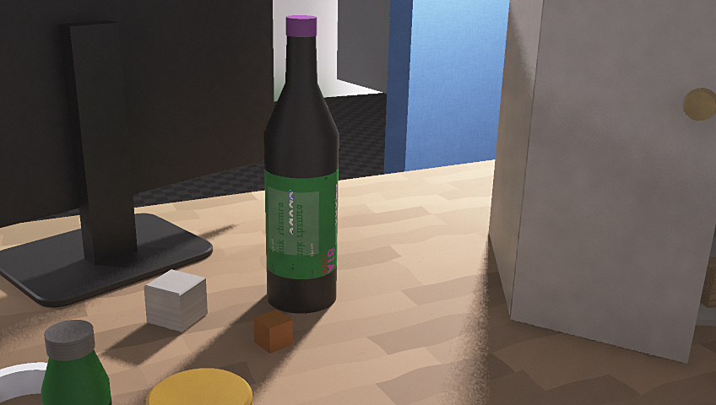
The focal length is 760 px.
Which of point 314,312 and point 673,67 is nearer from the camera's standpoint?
point 673,67

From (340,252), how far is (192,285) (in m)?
0.239

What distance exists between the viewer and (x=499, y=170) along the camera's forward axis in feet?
3.094

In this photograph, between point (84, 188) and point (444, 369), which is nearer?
point (444, 369)

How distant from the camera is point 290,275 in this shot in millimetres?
785

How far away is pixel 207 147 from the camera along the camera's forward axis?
0.979 meters

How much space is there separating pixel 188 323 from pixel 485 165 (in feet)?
2.271

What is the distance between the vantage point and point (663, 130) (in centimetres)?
66.7

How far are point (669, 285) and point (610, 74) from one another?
0.204 m

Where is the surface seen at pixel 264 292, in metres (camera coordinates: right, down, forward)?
(-0.104, 0.100, 0.842)

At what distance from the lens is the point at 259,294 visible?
83.6 centimetres

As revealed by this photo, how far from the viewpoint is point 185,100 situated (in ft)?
3.071

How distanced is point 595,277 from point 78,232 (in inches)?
24.75

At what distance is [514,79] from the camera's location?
0.849m

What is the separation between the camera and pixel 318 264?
785mm

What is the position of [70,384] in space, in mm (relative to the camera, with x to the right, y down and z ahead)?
(-184, 116, 486)

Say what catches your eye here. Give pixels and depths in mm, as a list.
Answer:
- cube (176, 300): 744 mm
- monitor (122, 128): 854 mm
- bottle (301, 183): 749 mm
